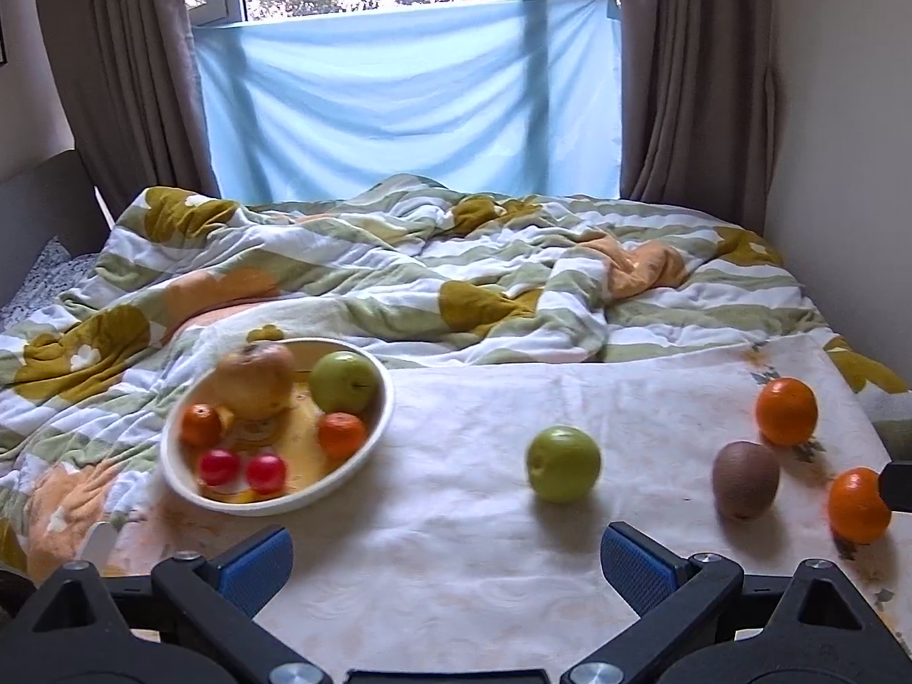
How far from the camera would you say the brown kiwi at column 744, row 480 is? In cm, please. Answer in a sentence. In this image, the depth of the brown kiwi at column 744, row 480 is roughly 29.9 centimetres.
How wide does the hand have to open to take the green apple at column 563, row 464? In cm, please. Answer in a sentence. The estimated width of the green apple at column 563, row 464 is 5.0 centimetres.
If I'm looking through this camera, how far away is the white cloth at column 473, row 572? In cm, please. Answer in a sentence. Seen from the camera, the white cloth at column 473, row 572 lies at a depth of 30.6 centimetres.
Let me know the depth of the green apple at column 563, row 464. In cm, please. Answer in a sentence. Looking through the camera, the green apple at column 563, row 464 is about 32.0 centimetres away.
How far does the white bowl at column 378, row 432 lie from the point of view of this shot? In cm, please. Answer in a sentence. The depth of the white bowl at column 378, row 432 is 35.5 centimetres.
